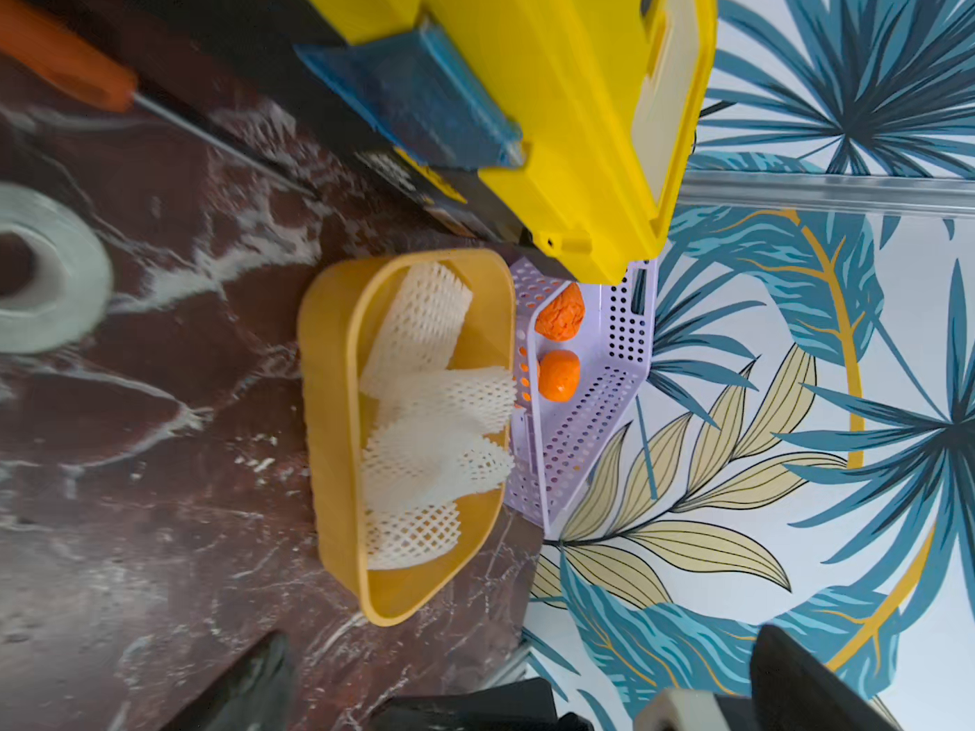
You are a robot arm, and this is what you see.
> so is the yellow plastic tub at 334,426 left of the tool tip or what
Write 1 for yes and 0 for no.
1
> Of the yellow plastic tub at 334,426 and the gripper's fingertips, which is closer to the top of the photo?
The yellow plastic tub at 334,426.
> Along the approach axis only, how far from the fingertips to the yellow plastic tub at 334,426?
Approx. 0.168 m.
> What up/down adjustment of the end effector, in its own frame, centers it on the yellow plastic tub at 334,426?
Down by 0.056 m.
